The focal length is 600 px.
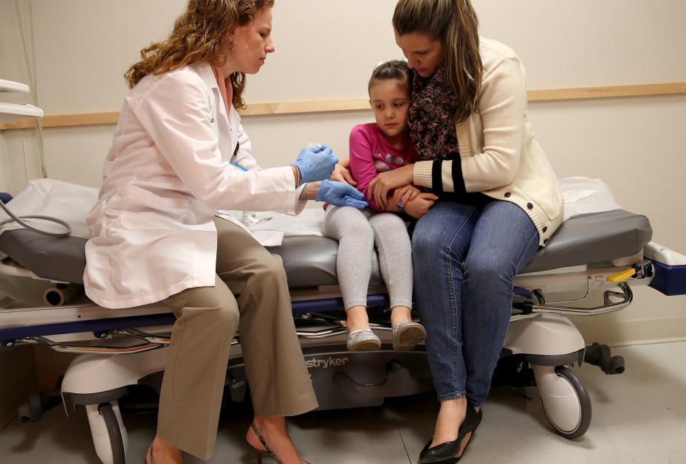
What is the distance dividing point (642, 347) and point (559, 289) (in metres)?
0.88

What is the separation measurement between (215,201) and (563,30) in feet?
4.96

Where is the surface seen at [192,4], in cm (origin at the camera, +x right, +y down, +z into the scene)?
(-38, -58, 151)

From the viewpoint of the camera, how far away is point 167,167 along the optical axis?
57.9 inches

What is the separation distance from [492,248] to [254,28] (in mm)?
831

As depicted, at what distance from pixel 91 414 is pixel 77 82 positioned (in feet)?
3.85

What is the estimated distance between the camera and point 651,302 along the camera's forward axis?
241 cm

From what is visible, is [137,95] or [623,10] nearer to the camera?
[137,95]

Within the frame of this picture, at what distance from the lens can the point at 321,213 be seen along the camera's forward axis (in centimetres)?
214

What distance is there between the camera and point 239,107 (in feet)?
5.95

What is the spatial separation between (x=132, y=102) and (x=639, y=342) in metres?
2.07

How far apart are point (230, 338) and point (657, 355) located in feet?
5.59

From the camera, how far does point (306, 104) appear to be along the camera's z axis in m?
2.16

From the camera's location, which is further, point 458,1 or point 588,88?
point 588,88

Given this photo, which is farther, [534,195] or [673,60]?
[673,60]

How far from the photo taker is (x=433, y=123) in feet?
5.52

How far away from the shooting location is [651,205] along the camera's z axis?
236 cm

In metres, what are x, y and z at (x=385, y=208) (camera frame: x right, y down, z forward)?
(0.12, -0.07, 1.74)

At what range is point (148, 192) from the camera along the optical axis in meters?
1.44

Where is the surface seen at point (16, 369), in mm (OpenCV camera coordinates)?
(-1113, 471, 1988)

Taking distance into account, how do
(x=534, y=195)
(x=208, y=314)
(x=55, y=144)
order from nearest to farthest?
(x=208, y=314), (x=534, y=195), (x=55, y=144)

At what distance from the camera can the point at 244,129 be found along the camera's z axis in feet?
7.16

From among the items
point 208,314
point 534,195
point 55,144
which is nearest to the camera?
point 208,314
